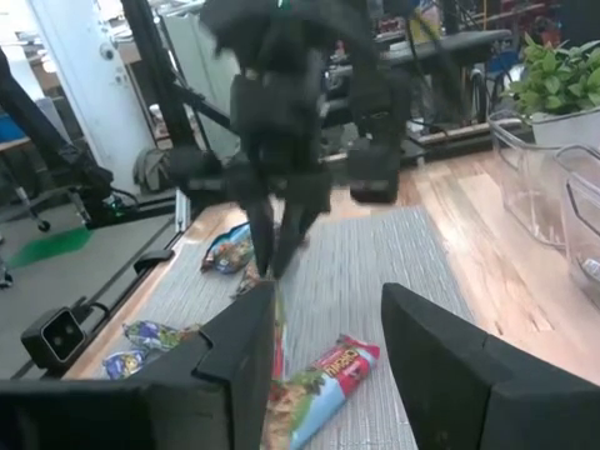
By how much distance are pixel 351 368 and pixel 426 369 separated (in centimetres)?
22.9

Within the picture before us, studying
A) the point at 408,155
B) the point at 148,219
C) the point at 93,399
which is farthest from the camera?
the point at 148,219

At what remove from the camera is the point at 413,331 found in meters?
0.084

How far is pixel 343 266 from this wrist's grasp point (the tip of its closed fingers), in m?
0.355

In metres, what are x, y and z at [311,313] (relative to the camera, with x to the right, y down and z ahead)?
(0.011, 0.085, 0.394)

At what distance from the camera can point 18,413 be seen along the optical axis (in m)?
0.035

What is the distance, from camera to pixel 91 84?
3.528 metres

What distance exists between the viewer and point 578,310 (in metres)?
0.319

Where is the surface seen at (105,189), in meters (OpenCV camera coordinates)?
(-0.407, -0.074, 0.838)

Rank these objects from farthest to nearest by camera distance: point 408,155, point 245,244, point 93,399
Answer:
point 408,155, point 245,244, point 93,399

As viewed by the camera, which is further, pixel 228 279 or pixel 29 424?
pixel 228 279

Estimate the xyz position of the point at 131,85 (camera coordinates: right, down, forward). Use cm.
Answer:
(-162.2, -134.2, 386.5)

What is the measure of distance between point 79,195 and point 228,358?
880 millimetres

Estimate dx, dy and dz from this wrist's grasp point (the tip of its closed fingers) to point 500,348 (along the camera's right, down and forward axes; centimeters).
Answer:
(2.6, 0.2, -4.0)

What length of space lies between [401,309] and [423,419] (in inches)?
0.87

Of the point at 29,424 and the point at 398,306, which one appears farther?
the point at 398,306

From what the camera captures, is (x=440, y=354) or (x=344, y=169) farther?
(x=344, y=169)

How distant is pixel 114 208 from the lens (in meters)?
0.848

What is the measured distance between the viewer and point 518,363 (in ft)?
0.210

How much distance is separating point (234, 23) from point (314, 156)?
0.107 m

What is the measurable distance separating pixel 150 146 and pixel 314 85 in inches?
164.65

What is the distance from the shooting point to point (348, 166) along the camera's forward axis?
32.5 centimetres

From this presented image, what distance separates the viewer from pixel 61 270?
292.8cm

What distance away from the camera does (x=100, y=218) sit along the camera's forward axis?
33.42 inches

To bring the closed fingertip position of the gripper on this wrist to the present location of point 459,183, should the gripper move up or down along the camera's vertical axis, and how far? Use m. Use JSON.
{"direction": "up", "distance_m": 0.080}

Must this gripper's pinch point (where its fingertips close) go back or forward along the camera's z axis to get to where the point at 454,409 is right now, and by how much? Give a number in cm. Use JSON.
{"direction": "back", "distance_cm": 4.1}

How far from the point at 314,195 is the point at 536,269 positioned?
22.7cm
